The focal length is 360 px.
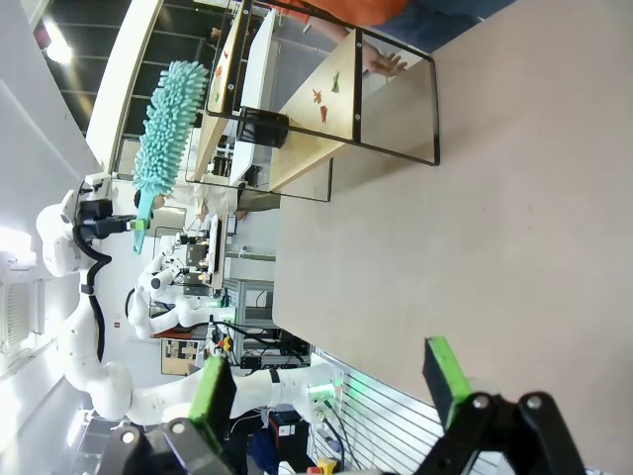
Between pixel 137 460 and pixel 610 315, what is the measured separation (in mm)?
392

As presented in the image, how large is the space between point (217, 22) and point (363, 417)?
573.0cm

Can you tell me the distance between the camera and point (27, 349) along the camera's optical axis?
231.5cm

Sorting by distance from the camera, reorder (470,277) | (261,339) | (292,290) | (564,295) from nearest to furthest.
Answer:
(564,295)
(470,277)
(292,290)
(261,339)

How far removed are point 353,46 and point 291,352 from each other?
2.488m

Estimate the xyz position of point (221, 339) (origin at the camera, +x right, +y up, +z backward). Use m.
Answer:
(-0.730, -0.721, -2.573)

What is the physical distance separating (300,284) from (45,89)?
8.995 feet

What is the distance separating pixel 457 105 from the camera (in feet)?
1.635

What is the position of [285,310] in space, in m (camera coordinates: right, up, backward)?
(-0.103, -0.210, -1.129)

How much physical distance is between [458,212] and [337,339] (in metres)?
0.432

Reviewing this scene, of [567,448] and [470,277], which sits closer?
[567,448]

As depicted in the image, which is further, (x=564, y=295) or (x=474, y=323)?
(x=474, y=323)

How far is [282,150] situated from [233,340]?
6.308 ft

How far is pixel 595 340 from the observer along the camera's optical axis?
277 mm

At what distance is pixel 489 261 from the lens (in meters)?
0.431

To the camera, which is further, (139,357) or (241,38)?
(139,357)

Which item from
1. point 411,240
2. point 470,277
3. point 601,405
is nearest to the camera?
point 601,405

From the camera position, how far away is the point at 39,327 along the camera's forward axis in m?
2.460

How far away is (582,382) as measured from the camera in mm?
281

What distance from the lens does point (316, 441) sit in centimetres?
111.1

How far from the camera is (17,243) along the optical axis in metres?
2.073

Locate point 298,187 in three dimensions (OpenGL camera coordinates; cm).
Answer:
(-6.0, 18.1, -111.0)

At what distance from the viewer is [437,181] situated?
538mm
